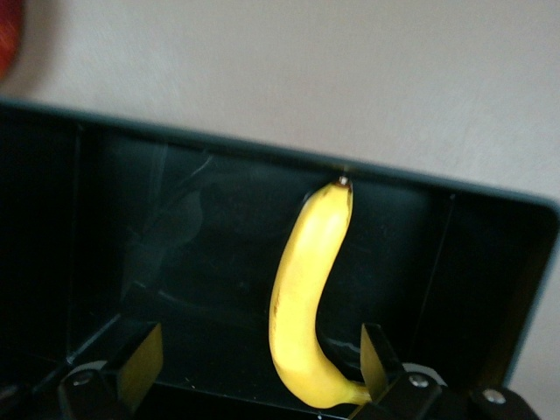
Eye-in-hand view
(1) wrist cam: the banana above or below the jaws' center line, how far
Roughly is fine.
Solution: Down: 7cm.
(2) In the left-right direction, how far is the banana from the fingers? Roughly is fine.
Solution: Right: 3cm.
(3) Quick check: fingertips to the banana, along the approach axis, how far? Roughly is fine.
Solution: 8cm.
